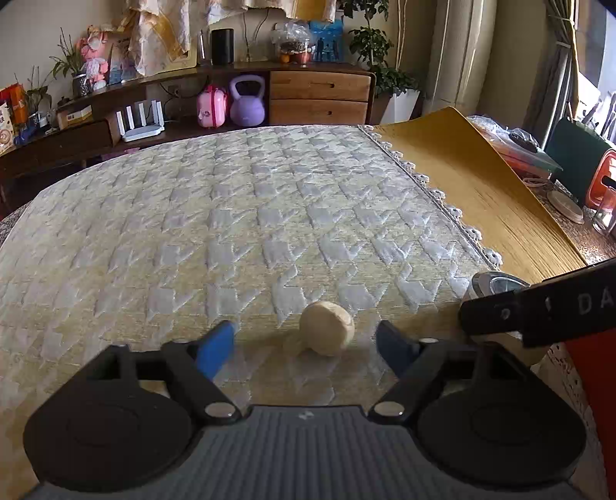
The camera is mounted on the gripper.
**Need depth of the spot at pixel (326, 157) from the camera.**
34.0 centimetres

**Depth ordering question: the spot at pixel (470, 354) in front of the spot at pixel (166, 49) relative to the camera? Reply YES or NO.**
YES

**Quick one: depth of the spot at pixel (497, 304)?**
12.3 centimetres

**What's the length of the vector from the spot at pixel (263, 384) to the spot at pixel (470, 354)?**
10.3 centimetres

